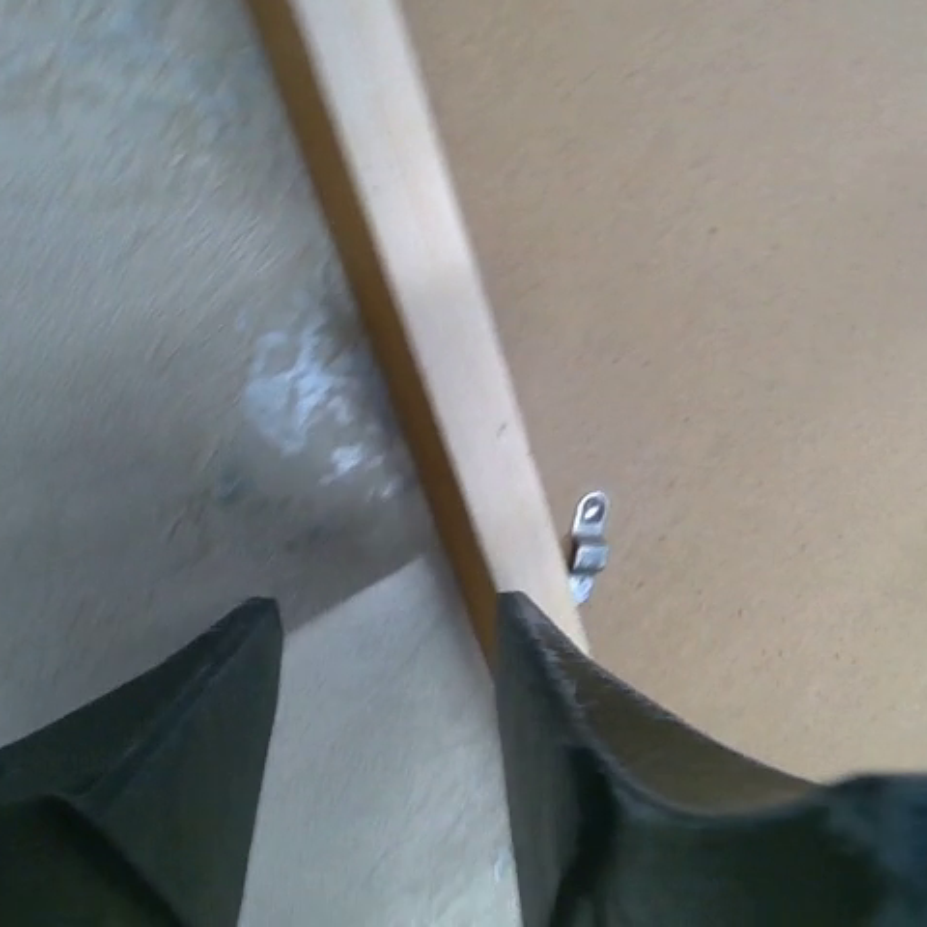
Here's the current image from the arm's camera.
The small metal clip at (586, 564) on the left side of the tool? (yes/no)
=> No
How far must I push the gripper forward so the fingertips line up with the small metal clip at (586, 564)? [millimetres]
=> About 26 mm, forward only.
